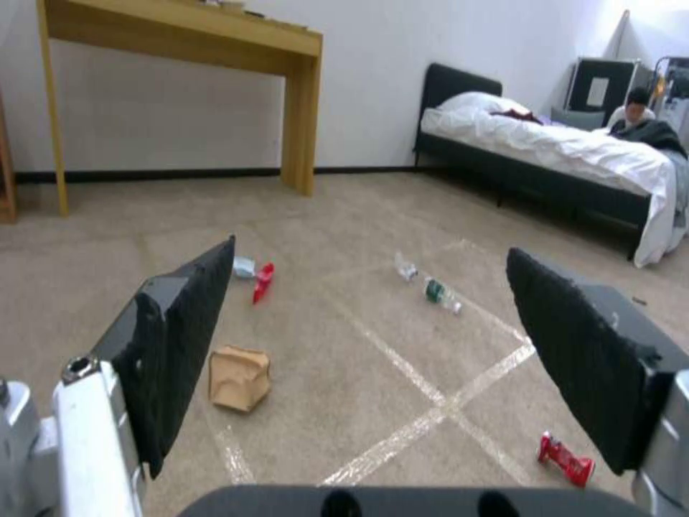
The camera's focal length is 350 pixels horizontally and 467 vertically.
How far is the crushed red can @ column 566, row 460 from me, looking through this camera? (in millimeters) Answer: 830 millimeters
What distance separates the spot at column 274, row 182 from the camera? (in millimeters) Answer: 2546 millimeters
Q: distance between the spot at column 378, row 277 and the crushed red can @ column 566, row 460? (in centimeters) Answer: 88.2 centimeters
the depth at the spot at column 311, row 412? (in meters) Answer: 0.887 meters
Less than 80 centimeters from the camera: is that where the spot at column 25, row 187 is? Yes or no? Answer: No
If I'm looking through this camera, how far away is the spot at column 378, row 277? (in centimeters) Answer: 157.1 centimeters
